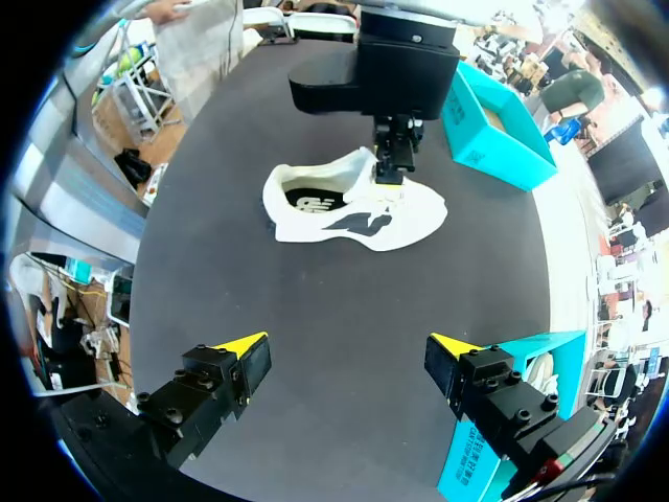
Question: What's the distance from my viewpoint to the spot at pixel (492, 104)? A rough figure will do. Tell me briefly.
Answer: Roughly 21 inches from the viewpoint.

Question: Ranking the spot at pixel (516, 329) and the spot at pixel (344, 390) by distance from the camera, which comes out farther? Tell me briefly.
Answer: The spot at pixel (516, 329), it's more distant.

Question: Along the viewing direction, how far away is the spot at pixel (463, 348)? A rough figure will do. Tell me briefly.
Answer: Approximately 3 inches.

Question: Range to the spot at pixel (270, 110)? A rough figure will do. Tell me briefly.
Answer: 16 inches.

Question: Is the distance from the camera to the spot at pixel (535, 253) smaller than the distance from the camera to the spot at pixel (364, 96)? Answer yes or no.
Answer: No.

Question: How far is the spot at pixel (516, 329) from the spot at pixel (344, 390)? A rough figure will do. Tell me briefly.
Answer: I'd say 15 inches.

